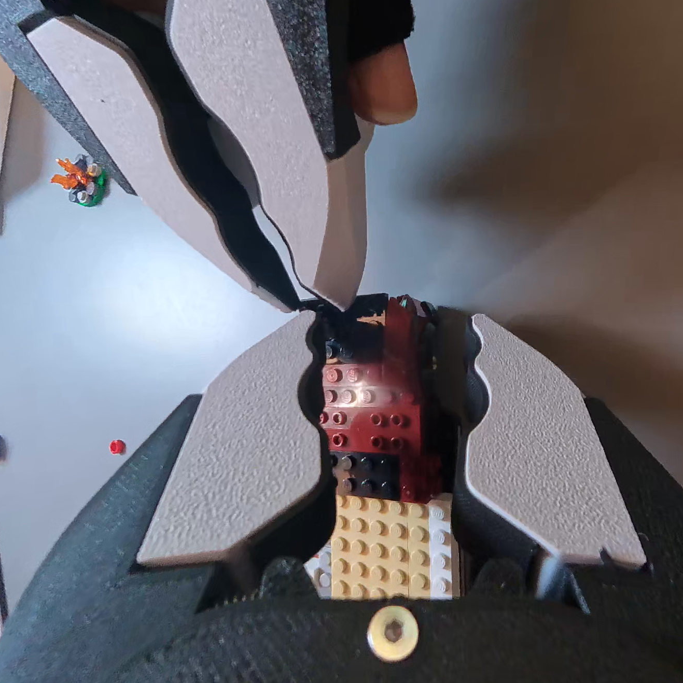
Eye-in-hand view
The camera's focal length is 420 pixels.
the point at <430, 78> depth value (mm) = 174
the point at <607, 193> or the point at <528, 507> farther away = point at <607, 193>
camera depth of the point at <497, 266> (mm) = 154
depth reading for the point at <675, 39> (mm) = 127
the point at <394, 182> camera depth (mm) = 180
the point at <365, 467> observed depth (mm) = 146
